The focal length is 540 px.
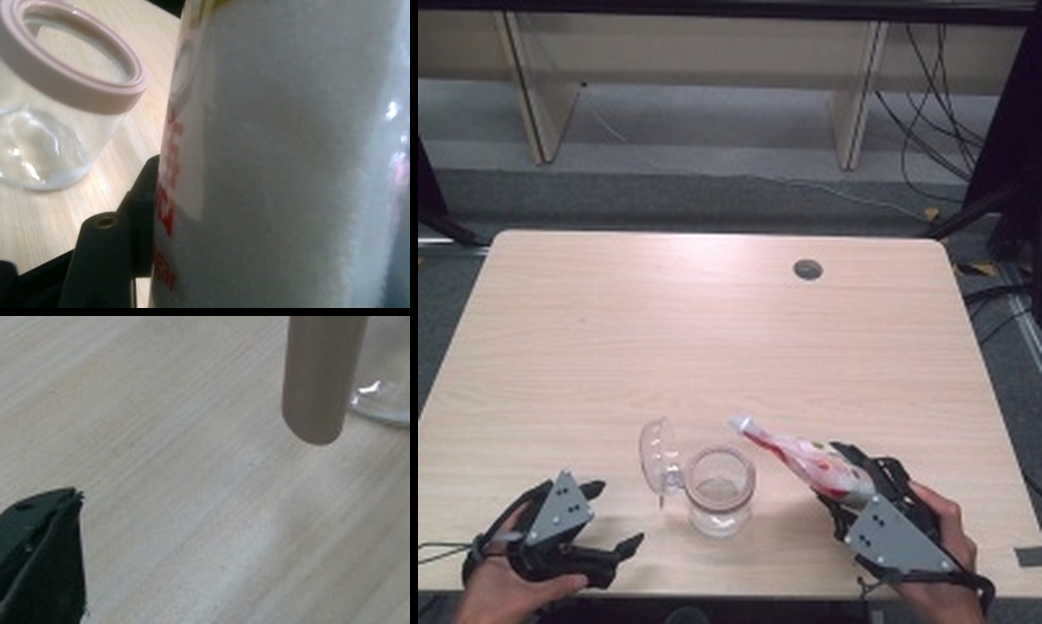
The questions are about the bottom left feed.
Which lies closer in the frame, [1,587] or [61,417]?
[1,587]

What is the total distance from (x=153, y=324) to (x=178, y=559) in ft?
0.341

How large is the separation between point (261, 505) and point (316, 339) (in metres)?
0.058

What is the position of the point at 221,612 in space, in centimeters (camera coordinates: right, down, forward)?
(0.4, 3.8, 14.3)

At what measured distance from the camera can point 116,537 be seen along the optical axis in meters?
0.160

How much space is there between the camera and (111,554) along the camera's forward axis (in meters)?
0.156

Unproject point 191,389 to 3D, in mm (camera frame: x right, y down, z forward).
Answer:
(-5, -28, 193)

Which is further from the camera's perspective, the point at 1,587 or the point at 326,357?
the point at 326,357

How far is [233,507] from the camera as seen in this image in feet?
0.533

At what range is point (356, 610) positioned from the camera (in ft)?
0.460

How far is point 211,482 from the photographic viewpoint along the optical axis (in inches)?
6.64

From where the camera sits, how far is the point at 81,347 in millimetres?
211

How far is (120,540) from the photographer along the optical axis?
0.522ft

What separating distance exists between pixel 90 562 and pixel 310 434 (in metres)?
0.071

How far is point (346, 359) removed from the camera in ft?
0.404

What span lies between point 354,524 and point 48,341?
13.5cm

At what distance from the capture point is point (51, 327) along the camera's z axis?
0.718 feet

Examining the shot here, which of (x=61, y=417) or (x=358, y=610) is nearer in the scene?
(x=358, y=610)

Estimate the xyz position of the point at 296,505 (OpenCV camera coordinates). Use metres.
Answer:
(0.027, 0.010, 0.161)

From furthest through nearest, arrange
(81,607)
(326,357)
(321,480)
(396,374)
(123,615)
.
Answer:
(396,374), (321,480), (123,615), (326,357), (81,607)

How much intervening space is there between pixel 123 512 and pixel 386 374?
0.332ft

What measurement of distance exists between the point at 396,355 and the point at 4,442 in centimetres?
14.0

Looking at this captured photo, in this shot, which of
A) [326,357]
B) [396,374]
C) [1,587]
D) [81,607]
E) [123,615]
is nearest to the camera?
[1,587]
